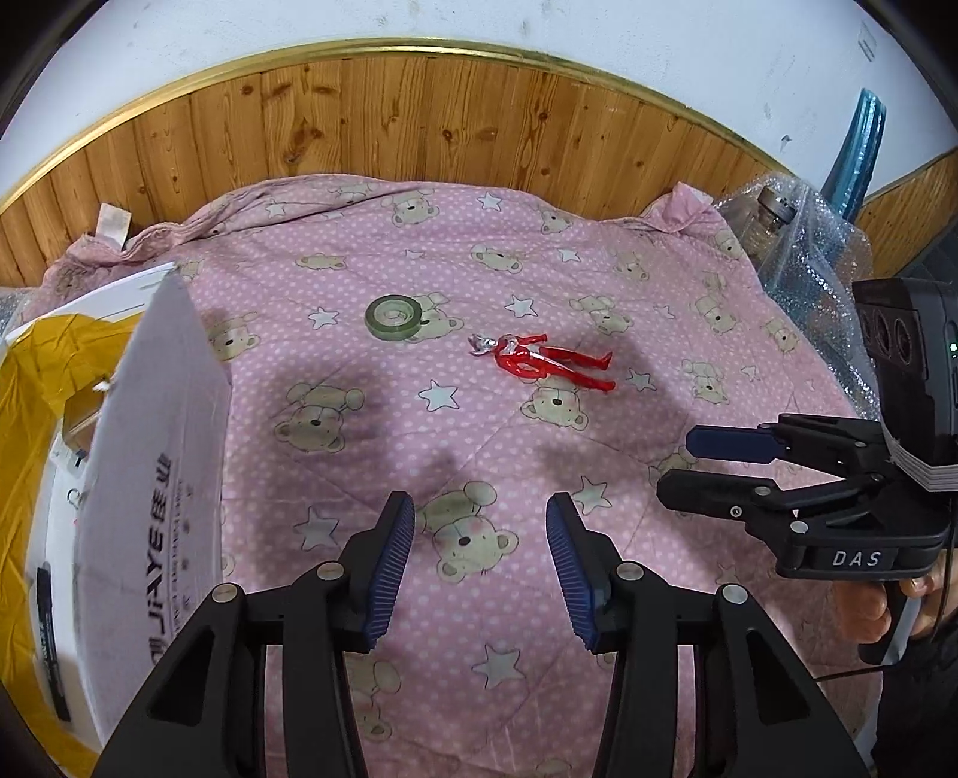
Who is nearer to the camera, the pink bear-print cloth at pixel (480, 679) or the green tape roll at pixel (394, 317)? the pink bear-print cloth
